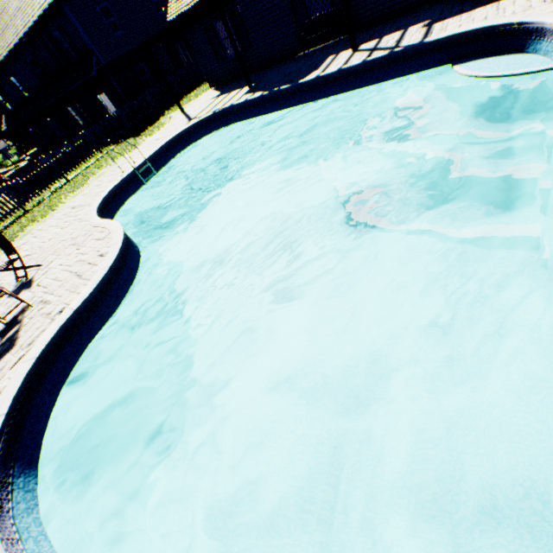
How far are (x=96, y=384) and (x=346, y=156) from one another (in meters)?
9.88

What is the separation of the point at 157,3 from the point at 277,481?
34658 millimetres

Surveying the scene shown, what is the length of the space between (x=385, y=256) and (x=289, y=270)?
7.98ft

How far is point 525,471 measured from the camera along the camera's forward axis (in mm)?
3471

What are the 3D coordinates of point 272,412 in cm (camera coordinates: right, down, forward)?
(-7, 254, 515)

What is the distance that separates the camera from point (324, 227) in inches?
320

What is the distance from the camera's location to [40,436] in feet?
14.2

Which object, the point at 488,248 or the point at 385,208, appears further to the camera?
the point at 385,208

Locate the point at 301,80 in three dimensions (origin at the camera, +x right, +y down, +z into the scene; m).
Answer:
(0.91, -7.02, 9.91)

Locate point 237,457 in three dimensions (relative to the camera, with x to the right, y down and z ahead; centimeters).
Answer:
(-69, 319, 487)

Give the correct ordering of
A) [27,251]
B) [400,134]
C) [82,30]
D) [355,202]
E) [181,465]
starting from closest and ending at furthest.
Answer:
[181,465] → [355,202] → [400,134] → [27,251] → [82,30]

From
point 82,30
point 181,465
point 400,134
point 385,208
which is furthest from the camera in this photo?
point 82,30

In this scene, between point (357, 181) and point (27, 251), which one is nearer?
point (357, 181)

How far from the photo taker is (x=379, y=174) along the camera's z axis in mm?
8391

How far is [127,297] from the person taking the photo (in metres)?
6.26

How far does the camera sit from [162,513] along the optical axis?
473cm

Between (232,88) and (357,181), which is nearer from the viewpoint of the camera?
(357,181)

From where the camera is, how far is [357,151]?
9.80 metres

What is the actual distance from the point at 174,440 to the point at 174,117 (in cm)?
1631

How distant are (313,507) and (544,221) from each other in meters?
6.53

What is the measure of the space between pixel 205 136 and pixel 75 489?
12814 millimetres

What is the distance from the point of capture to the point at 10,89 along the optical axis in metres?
25.4

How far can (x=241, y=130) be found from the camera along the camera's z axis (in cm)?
1237
